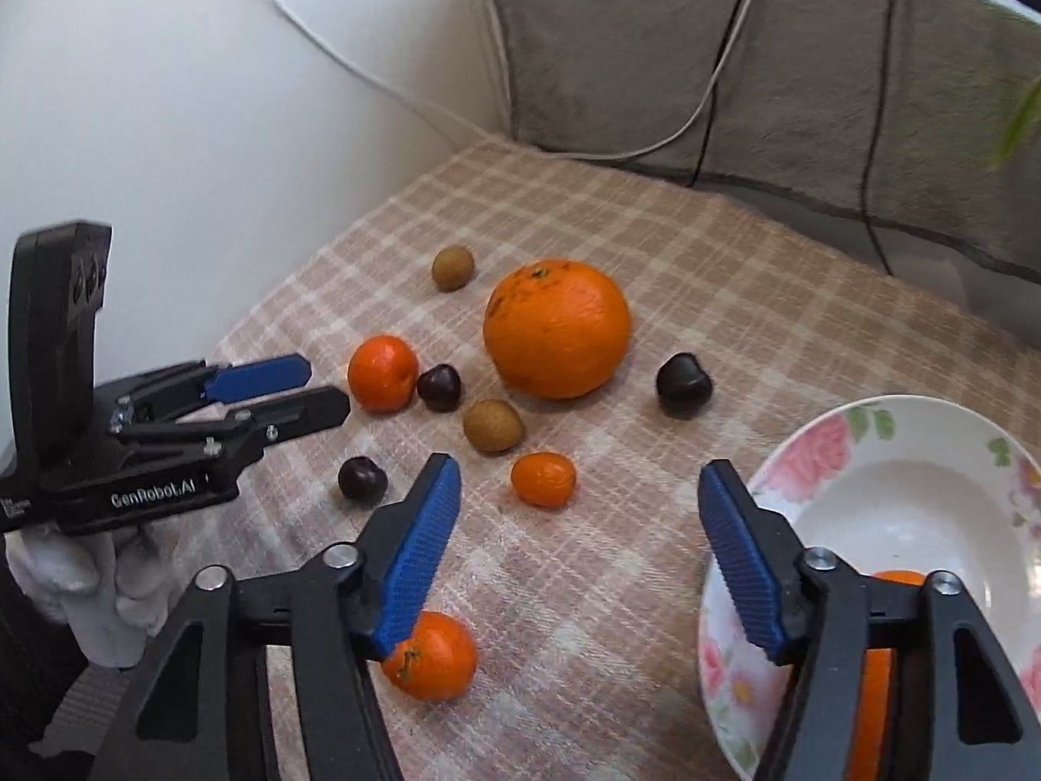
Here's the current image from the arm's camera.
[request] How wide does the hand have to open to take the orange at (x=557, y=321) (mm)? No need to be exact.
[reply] 69 millimetres
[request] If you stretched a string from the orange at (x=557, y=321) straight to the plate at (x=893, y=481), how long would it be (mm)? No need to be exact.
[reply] 167 millimetres
